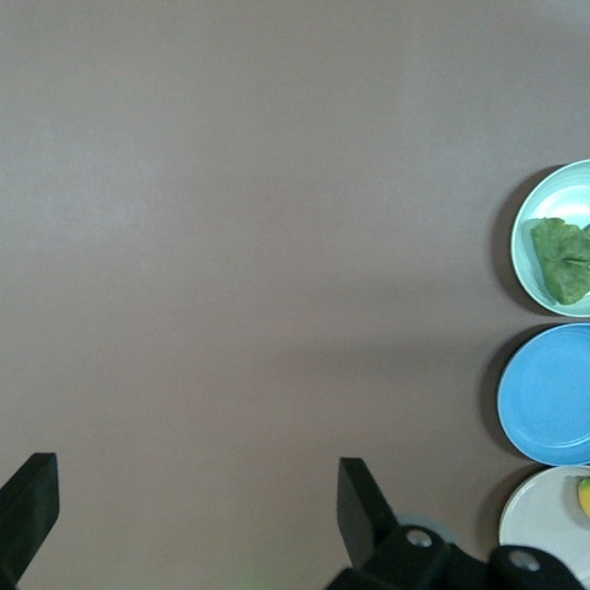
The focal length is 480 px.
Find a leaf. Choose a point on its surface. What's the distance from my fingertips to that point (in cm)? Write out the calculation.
Where the fingertips would meet: at (198, 480), depth ≈ 16.4 cm
Leaf: at (567, 248), depth ≈ 59.3 cm
Forward = object depth - fingertip depth = 59.3 - 16.4 = 42.9 cm
Right of the fingertips ≈ 43.6 cm
Down from the fingertips ≈ -12.7 cm
Straight-line distance = sqrt(forward^2 + right^2 + down^2) = sqrt(42.9^2 + 43.6^2 + (-12.7)^2) = 62.5 cm
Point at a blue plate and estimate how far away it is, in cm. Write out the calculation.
Position in the image: (559, 381)
Opposite edges: (558, 326), (558, 465)
Size in the image = 465 - 326 = 139 px
Actual size ≈ 18.7 cm
Depth = focal length * actual size / size in the image = 480 * 18.7 / 139 = 64.6 cm
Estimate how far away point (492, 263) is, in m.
0.62
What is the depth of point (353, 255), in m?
0.62
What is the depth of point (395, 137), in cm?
60.1
